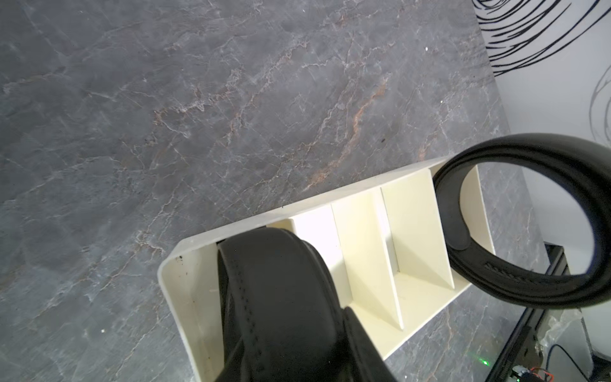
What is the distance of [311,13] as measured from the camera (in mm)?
232

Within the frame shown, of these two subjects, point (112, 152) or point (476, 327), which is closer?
point (112, 152)

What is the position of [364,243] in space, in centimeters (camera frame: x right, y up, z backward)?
(5.4, -4.2, -19.0)

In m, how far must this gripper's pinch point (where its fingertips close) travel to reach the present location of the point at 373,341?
0.12

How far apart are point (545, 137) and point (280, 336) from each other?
0.671ft

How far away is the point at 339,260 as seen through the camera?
22.5 cm

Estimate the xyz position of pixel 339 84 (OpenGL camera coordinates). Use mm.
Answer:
(40, 115, -242)

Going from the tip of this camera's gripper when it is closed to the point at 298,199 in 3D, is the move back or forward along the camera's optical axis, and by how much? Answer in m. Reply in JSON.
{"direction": "forward", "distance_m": 0.118}

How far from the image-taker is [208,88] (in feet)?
0.60

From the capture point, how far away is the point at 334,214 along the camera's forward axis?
0.22 m

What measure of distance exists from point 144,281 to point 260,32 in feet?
0.74

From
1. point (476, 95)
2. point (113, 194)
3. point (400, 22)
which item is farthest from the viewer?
point (476, 95)

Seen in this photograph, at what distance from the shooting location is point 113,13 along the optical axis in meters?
0.16

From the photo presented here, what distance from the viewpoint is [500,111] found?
388 millimetres

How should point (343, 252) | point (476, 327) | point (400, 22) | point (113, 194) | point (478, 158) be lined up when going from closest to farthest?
point (113, 194) → point (478, 158) → point (343, 252) → point (400, 22) → point (476, 327)

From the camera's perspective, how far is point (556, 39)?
0.35m

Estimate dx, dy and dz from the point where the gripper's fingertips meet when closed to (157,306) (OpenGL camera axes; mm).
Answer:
(-110, -29, -65)

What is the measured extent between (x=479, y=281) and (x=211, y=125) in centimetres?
27.7

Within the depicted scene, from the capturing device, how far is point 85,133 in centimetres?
14.9

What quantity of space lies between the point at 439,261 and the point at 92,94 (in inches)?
12.36

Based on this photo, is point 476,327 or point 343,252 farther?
point 476,327

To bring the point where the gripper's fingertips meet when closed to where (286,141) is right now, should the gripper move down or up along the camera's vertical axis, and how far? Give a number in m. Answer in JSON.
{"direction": "up", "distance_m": 0.099}

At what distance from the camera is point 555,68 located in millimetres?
365

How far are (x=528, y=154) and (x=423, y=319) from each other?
5.48 inches

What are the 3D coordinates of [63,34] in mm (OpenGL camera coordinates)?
(-166, 103, -147)

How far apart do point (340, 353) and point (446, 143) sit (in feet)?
1.12
